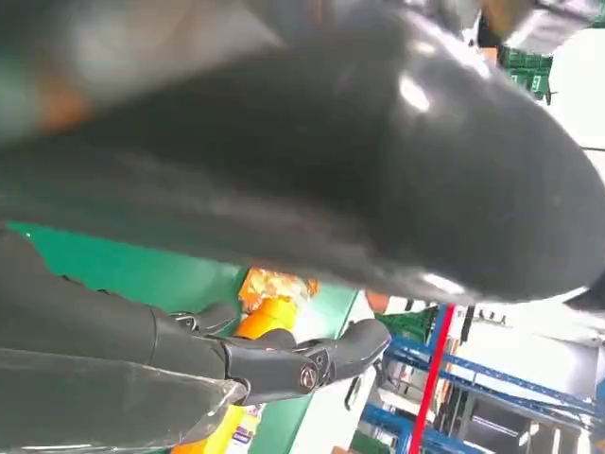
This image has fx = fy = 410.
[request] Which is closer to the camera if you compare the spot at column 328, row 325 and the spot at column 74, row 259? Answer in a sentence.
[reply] Comparing the spot at column 328, row 325 and the spot at column 74, row 259, the smaller distance from the camera belongs to the spot at column 74, row 259.
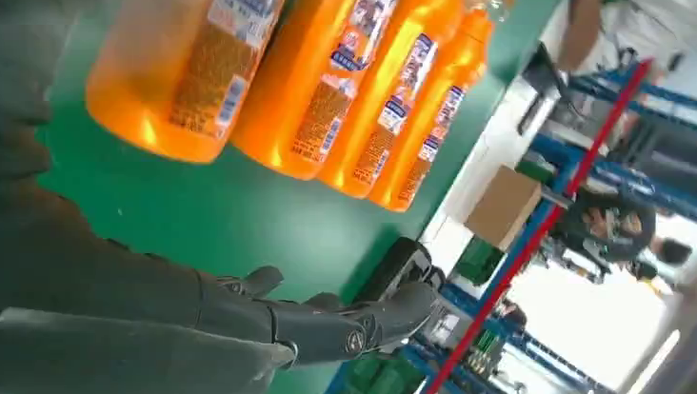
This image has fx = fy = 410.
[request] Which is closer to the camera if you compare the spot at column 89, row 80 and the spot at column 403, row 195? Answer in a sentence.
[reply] Comparing the spot at column 89, row 80 and the spot at column 403, row 195, the smaller distance from the camera belongs to the spot at column 89, row 80.
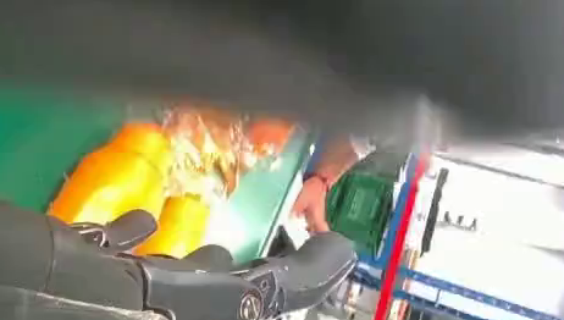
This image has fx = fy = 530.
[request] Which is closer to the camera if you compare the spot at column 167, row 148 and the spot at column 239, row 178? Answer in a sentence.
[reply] Comparing the spot at column 167, row 148 and the spot at column 239, row 178, the smaller distance from the camera belongs to the spot at column 167, row 148.
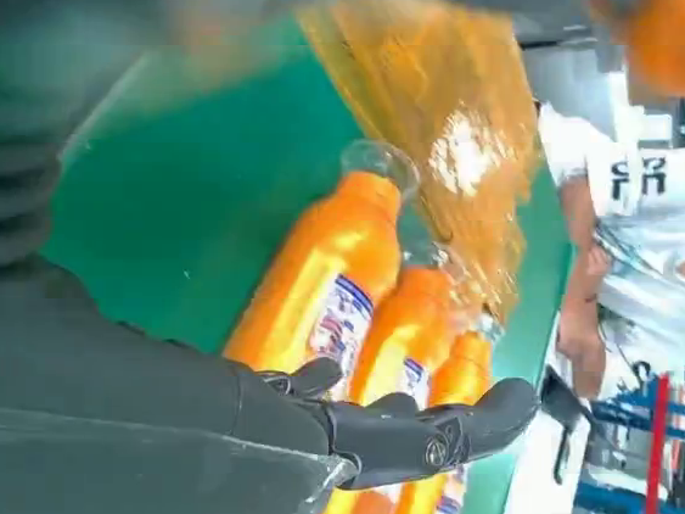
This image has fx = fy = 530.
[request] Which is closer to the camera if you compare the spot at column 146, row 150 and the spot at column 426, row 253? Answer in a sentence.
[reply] Comparing the spot at column 146, row 150 and the spot at column 426, row 253, the smaller distance from the camera belongs to the spot at column 146, row 150.
